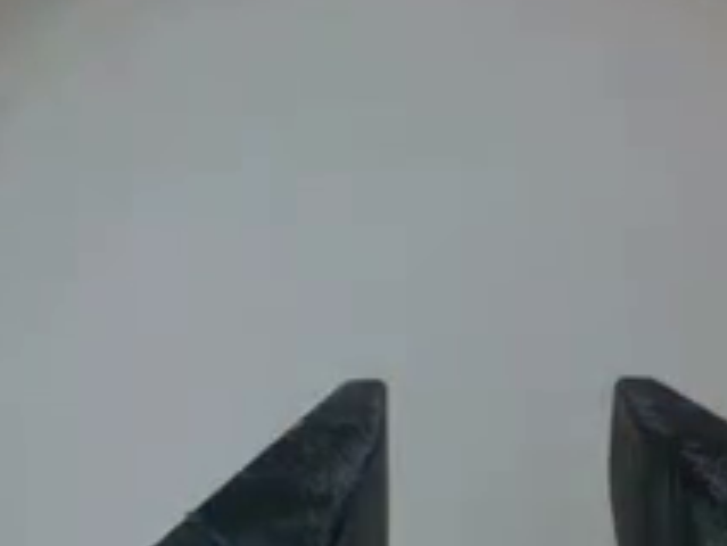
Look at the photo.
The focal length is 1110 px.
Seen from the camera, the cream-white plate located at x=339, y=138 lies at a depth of 0.200 meters.
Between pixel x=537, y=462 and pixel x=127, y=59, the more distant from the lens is pixel x=127, y=59.
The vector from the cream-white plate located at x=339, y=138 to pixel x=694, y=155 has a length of 0.062 meters.
